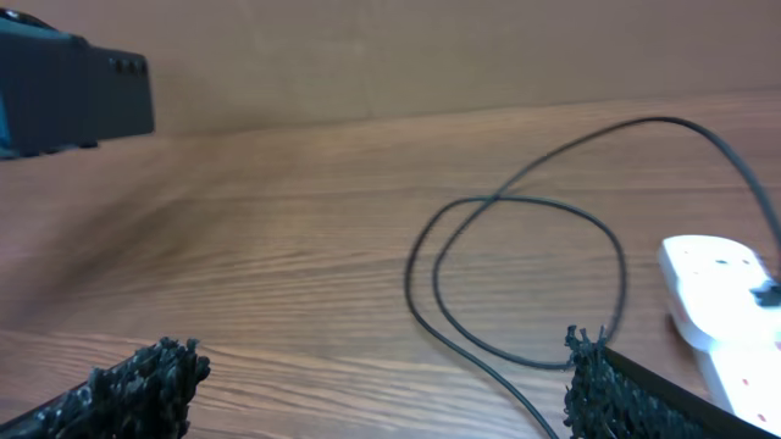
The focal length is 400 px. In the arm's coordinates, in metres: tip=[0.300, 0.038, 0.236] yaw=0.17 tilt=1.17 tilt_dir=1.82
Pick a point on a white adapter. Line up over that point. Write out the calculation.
White adapter: at (714, 272)
Where the gripper would land: below the image
Gap right in the image ≈ 0.223 m
Gap up in the image ≈ 0.140 m
Image right, in the arm's axes = (cos(yaw), sin(yaw)) = (cos(0.17), sin(0.17)) = (0.986, 0.169)
Image up, in the arm's axes = (-sin(yaw), cos(yaw)) = (-0.169, 0.986)
Move = gap right * image right + gap up * image up = 0.223 * (0.986, 0.169) + 0.140 * (-0.169, 0.986) = (0.196, 0.176) m
Goal = tip + move = (0.300, 0.038) + (0.196, 0.176) = (0.496, 0.214) m
Distance to move = sqrt(0.196^2 + 0.176^2) = 0.263 m
Lined up before moving (within 0.02 m)? 0.263 >= 0.02, so no
